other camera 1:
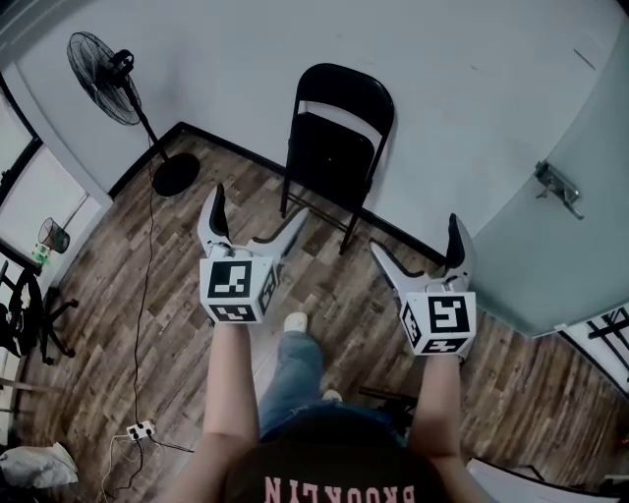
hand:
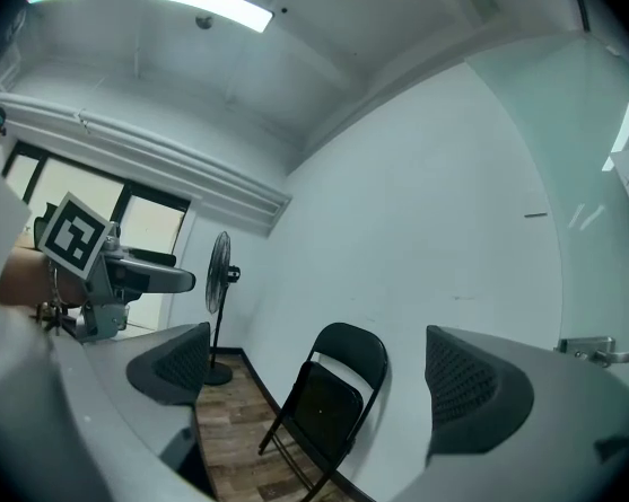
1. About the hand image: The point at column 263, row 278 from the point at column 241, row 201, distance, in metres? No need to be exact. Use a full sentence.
The real-world distance between the point at column 263, row 278 and the point at column 241, row 201 is approximately 1.0 m.
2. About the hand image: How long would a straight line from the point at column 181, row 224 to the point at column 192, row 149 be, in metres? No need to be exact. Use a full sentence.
Between the point at column 181, row 224 and the point at column 192, row 149, the distance is 0.9 m.
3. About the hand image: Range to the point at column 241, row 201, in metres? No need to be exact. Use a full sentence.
The point at column 241, row 201 has a depth from the camera of 2.0 m.
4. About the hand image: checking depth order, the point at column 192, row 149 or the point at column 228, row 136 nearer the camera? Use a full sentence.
Comparing how far the point at column 192, row 149 and the point at column 228, row 136 are from the camera, the nearer is the point at column 192, row 149.
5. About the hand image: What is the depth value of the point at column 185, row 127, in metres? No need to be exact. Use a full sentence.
Relative to the camera, the point at column 185, row 127 sits at a depth of 1.5 m.
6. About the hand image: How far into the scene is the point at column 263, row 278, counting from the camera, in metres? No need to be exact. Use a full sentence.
Relative to the camera, the point at column 263, row 278 sits at a depth of 2.0 m.
